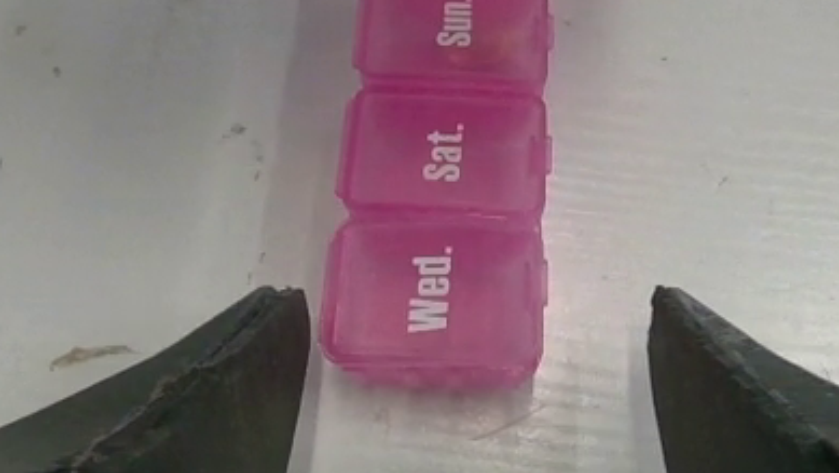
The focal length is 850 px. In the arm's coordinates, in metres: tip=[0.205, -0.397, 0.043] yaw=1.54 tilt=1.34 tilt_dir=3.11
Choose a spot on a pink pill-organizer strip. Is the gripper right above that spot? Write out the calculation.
Pink pill-organizer strip: at (436, 275)
Going straight down, the gripper lands at: (473, 309)
Error right in the image ≈ -0.007 m
Error up in the image ≈ 0.006 m
Image right, in the arm's axes = (cos(yaw), sin(yaw)) = (cos(1.54), sin(1.54)) = (0.031, 1.000)
Image up, in the arm's axes = (-sin(yaw), cos(yaw)) = (-1.000, 0.031)
Move = error right · image right + error up · image up = -0.007 · (0.031, 1.000) + 0.006 · (-1.000, 0.031) = (-0.006, -0.007) m
Goal = tip + move = (0.205, -0.397) + (-0.006, -0.007) = (0.199, -0.404) m
Length of the move = √((-0.006)² + (-0.007)²) = 0.009 m
Lined up (within 0.02 m)? 0.009 < 0.02, so yes
